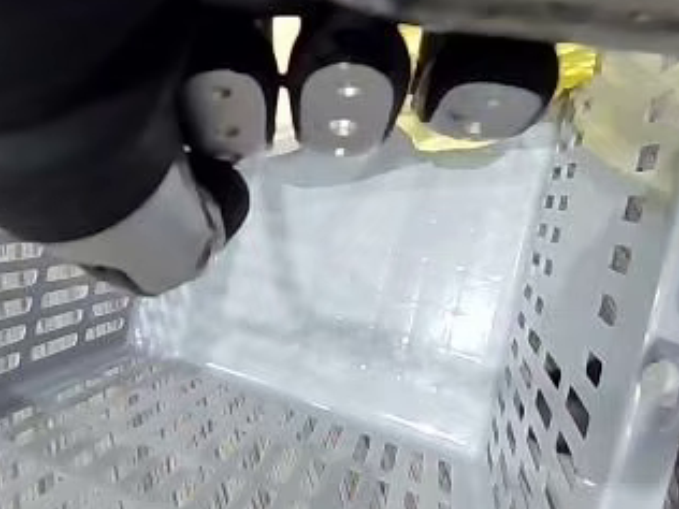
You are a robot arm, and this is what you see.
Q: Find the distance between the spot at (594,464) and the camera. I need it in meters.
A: It's about 0.18 meters away.
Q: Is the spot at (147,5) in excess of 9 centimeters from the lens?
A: nope
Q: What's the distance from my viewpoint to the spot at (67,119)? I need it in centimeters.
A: Roughly 6 centimeters from the viewpoint.
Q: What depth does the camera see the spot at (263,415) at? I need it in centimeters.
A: Close to 35 centimeters.
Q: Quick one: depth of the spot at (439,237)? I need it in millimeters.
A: Roughly 363 millimeters from the viewpoint.
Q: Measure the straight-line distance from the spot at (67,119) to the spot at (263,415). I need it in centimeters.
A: Estimated: 31 centimeters.
